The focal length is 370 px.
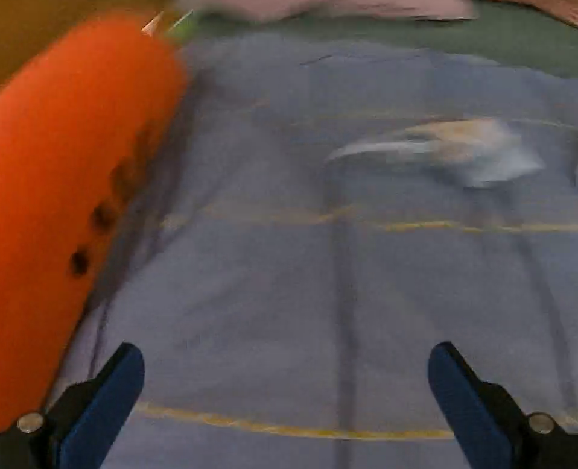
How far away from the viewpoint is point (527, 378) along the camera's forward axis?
0.181m

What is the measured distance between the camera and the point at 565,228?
0.813 feet

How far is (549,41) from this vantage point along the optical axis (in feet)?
1.688

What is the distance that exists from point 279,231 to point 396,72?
0.283 m

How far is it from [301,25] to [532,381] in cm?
59.7

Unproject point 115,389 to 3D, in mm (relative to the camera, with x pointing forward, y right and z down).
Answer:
(86, -47, 42)

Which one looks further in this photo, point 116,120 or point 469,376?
point 116,120

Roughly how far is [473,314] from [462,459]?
0.304 feet

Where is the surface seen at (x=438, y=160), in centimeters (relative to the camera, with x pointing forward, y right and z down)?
(29.2, 12.7, -6.4)

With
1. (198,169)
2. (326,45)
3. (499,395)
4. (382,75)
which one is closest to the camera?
(499,395)

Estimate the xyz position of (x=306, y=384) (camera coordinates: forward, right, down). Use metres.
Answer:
(0.198, 0.010, 0.085)

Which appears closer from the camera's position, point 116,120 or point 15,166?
point 15,166

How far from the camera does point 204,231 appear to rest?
27.3cm

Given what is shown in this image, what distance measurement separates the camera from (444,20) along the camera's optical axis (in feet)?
1.826

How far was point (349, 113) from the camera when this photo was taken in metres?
0.361

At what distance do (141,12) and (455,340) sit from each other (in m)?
0.748

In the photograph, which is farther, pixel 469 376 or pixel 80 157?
pixel 80 157

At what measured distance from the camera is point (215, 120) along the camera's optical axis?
37.2 cm

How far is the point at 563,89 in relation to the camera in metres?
0.392

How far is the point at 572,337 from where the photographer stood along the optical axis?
0.190 m

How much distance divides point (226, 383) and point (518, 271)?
0.212 meters

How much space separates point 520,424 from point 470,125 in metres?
0.276

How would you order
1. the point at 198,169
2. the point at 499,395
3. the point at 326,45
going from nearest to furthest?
the point at 499,395
the point at 198,169
the point at 326,45
